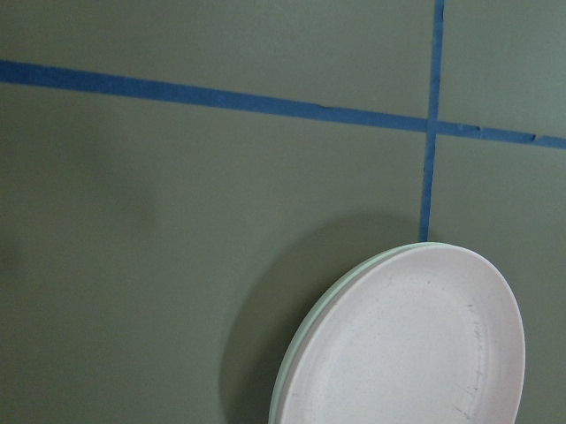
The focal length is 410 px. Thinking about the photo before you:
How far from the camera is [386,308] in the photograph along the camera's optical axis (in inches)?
11.18

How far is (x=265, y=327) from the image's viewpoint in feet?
0.860

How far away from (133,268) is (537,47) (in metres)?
0.372

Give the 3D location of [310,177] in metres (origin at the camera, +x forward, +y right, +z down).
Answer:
(0.267, 0.018, -0.024)

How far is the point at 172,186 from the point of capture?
8.98 inches

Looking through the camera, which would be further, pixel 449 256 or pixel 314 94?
pixel 449 256

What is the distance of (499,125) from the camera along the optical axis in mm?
342

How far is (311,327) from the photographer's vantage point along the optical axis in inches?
9.59

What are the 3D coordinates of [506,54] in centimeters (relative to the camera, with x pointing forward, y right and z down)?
(33.7, 18.3, -13.2)

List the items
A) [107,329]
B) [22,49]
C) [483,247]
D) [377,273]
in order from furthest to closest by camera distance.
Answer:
[483,247], [377,273], [107,329], [22,49]

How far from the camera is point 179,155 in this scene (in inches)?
8.99

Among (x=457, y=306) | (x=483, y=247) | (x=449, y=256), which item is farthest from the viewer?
(x=483, y=247)

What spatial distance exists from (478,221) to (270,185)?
192 mm

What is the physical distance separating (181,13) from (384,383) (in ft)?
0.888

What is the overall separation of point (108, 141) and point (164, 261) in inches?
2.79

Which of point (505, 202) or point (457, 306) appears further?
point (505, 202)

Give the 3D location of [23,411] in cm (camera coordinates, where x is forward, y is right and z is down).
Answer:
(20.6, -13.1, 9.9)

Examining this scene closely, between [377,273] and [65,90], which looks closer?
[65,90]

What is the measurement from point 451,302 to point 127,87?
0.867 ft

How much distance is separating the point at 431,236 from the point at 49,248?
25.8 cm

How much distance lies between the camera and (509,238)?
363 millimetres

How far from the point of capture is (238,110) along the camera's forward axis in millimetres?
241

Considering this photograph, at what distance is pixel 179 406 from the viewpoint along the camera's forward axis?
0.795 feet
